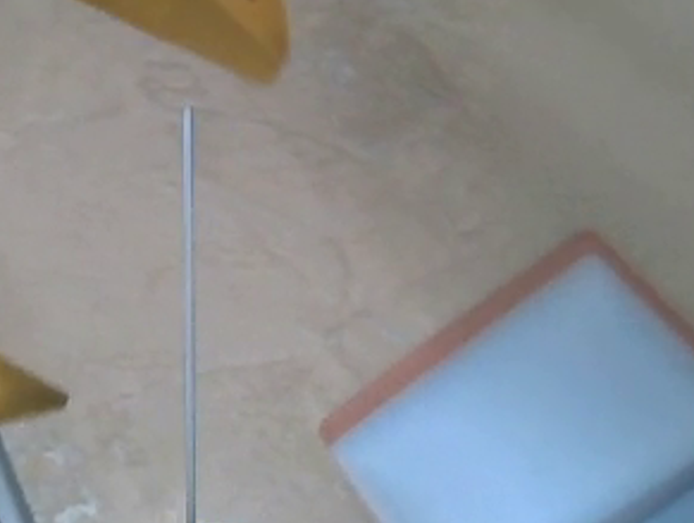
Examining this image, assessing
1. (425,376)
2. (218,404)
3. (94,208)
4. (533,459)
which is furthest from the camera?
(94,208)

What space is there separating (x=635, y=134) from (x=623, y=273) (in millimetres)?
48

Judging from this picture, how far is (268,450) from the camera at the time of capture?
1.016 feet

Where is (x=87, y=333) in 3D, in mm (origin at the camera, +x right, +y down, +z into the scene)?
(-100, 28, 354)

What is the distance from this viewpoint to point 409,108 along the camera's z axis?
0.344m

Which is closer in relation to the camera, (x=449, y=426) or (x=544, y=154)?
(x=449, y=426)

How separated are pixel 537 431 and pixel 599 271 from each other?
5.4cm

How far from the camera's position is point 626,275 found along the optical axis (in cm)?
29.3

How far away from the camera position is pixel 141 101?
39.1cm

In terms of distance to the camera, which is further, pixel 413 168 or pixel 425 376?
pixel 413 168

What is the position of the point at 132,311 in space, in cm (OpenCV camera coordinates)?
(-8.1, 1.9, 35.0)

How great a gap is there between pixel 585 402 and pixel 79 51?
27.2cm

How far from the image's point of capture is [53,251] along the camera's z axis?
37.6cm

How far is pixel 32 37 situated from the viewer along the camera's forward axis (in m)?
0.435

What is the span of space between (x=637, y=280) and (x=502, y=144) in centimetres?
6.5

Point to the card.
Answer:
(191, 342)

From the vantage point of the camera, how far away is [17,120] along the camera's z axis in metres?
0.415

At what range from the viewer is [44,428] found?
13.50 inches
